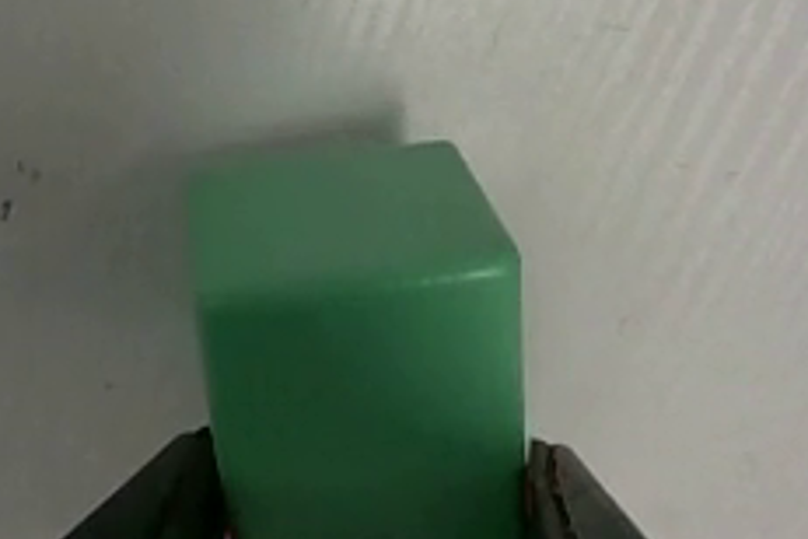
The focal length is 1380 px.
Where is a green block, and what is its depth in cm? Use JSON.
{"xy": [351, 267], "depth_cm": 12.4}
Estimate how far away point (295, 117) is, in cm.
15.6
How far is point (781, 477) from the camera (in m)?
0.198
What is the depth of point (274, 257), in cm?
12.7
